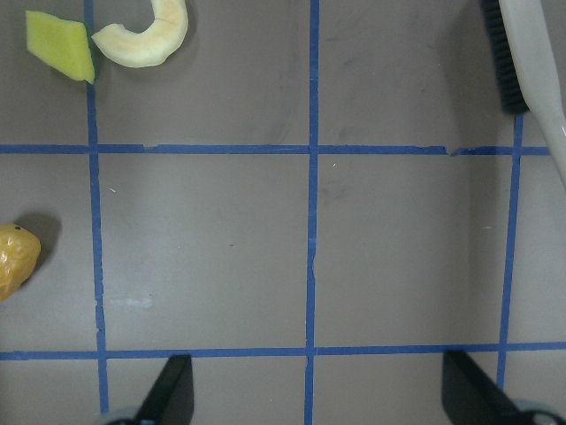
pixel x=550, y=146 depth value - 0.436 m.
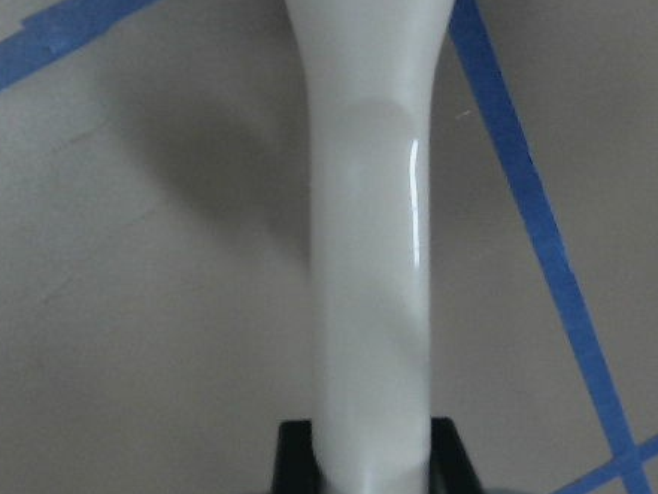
pixel x=364, y=493 depth value - 0.131 m.
